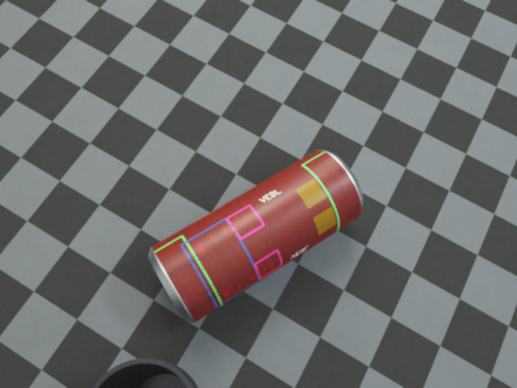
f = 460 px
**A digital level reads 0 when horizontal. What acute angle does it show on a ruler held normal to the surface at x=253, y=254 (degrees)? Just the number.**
57

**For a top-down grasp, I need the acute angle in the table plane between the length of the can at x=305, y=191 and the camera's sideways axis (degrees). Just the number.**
33

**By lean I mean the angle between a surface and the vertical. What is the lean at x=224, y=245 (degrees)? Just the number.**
87

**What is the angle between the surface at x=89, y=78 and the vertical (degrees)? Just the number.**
90

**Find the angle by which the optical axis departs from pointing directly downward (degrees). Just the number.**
21

